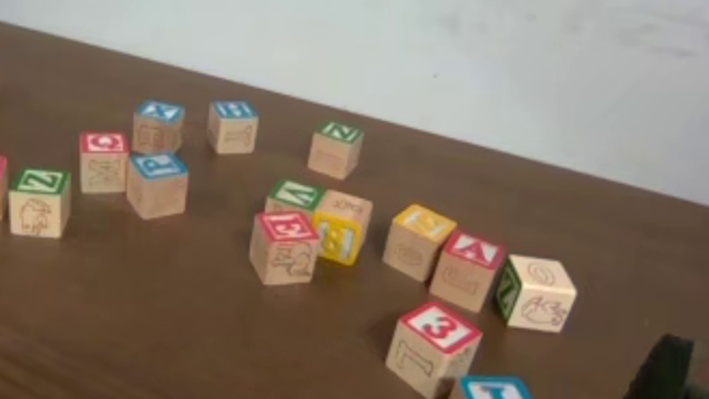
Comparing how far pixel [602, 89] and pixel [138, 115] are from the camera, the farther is pixel [602, 89].
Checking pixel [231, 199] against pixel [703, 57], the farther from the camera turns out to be pixel [703, 57].
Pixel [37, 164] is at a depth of 46.0 cm.
